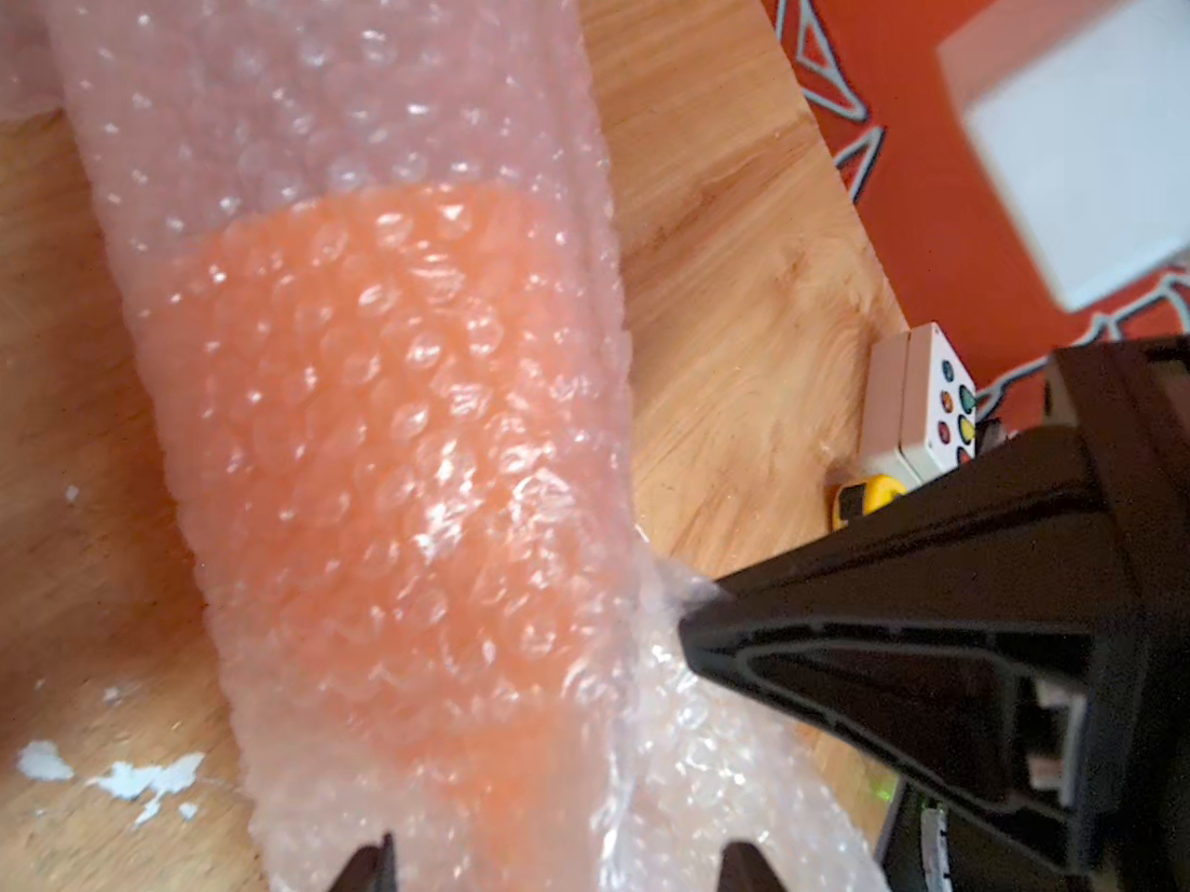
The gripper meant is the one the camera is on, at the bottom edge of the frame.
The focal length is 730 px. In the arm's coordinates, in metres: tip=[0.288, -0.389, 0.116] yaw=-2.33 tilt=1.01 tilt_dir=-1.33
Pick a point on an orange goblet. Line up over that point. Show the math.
Orange goblet: pixel (384, 470)
Going straight down, the gripper lands at: (278, 821)
Error right in the picture: about -0.012 m (as if seen from straight overhead; perspective puts the point's pixel right of the landing spot)
Error up in the picture: about 0.059 m
Picture right, in the arm's axes = (cos(yaw), sin(yaw)) = (cos(-2.33), sin(-2.33)) = (-0.688, -0.725)
Picture up, in the arm's axes = (-sin(yaw), cos(yaw)) = (0.725, -0.688)
Move = error right * picture right + error up * picture up = -0.012 * (-0.688, -0.725) + 0.059 * (0.725, -0.688) = (0.051, -0.032) m
New position = tip + move = (0.288, -0.389) + (0.051, -0.032) = (0.339, -0.421) m
Length of the move = sqrt(0.051^2 + (-0.032)^2) = 0.060 m
Lined up to begin with (within 0.02 m)? 0.060 >= 0.02, so no
